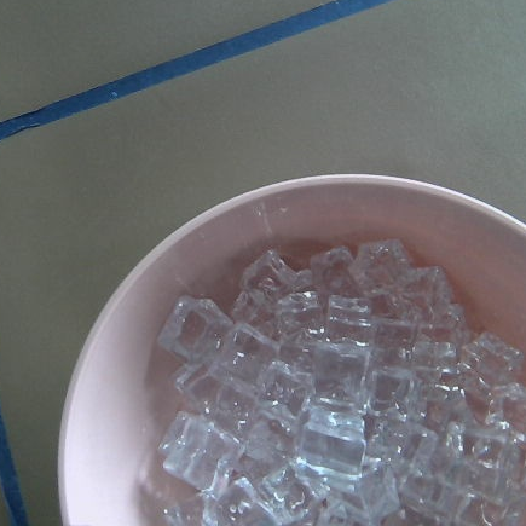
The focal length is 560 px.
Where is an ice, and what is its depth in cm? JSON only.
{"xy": [194, 331], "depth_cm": 25.1}
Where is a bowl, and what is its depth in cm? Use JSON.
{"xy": [521, 290], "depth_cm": 20.7}
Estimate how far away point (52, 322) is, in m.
0.308
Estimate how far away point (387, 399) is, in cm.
23.5
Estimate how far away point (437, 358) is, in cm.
23.7
